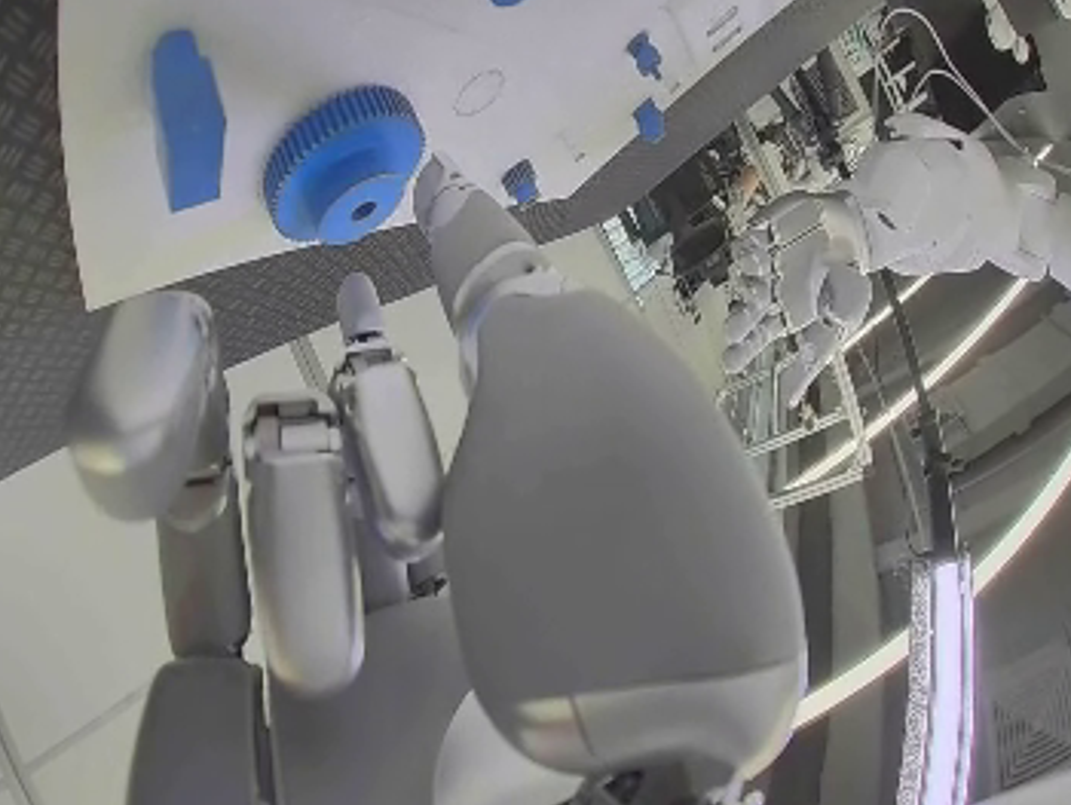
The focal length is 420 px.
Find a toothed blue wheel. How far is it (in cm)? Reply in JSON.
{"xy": [353, 157], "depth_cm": 12.5}
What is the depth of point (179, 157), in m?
0.07
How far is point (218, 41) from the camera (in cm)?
7.3
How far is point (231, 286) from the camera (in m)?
0.19
